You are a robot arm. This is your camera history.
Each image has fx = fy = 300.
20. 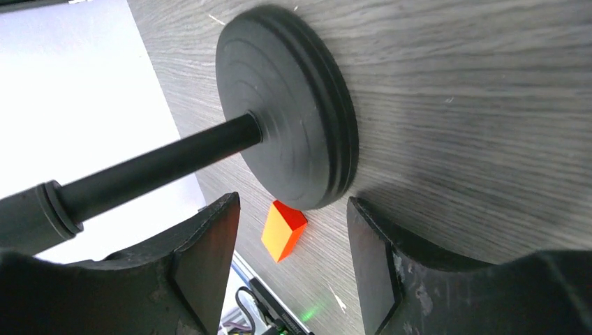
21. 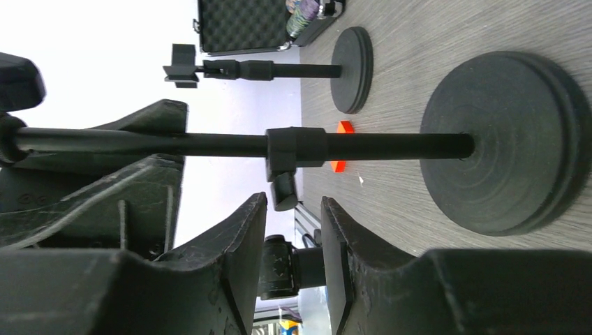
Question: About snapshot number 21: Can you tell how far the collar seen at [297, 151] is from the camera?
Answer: 15.2 cm

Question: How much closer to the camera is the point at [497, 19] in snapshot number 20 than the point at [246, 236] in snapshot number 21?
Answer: 2.5 cm

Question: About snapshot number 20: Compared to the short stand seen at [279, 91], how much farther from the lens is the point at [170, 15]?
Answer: 11.6 cm

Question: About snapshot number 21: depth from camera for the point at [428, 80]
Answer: 25.2 cm

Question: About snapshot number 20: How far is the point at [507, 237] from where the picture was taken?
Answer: 9.1 cm

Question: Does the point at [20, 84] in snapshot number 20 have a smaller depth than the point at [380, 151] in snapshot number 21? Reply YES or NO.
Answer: NO

